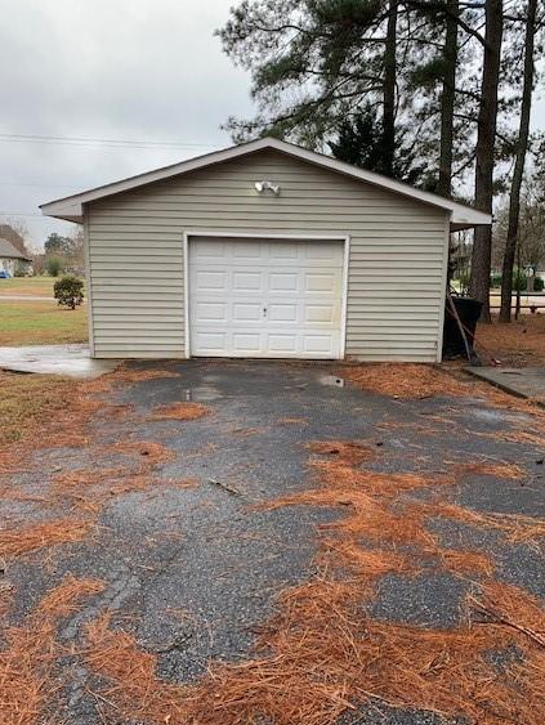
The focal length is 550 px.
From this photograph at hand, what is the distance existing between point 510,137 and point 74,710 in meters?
18.6

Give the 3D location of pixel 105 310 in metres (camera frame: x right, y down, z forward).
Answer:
(-2.90, -0.89, 9.48)

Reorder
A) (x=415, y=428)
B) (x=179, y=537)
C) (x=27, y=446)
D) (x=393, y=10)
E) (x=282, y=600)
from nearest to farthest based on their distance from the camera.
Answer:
(x=282, y=600) < (x=179, y=537) < (x=27, y=446) < (x=415, y=428) < (x=393, y=10)

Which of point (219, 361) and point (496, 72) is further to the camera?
point (496, 72)

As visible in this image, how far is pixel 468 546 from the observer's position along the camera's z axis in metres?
2.81

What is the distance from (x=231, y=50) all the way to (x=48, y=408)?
1131 cm

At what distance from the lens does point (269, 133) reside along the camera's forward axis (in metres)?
13.7

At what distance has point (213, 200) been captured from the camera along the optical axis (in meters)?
9.29

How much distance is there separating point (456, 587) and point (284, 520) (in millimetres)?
1030

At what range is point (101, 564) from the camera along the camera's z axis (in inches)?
102

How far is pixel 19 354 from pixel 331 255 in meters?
5.81

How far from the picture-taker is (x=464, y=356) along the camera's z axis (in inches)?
403

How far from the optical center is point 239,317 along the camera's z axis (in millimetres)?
9631

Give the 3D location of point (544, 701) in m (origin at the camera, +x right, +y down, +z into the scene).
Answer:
(0.87, 1.08, 1.71)

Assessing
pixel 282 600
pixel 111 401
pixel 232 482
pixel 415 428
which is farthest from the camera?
pixel 111 401

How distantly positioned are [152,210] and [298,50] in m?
6.69

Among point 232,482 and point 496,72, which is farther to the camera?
point 496,72

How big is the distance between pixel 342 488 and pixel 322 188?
684cm

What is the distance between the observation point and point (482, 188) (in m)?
14.0

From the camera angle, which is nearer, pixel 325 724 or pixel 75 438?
pixel 325 724

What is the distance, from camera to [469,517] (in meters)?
3.20

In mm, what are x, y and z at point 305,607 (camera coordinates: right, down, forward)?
(138, 1014, 2233)

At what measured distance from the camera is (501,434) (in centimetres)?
516
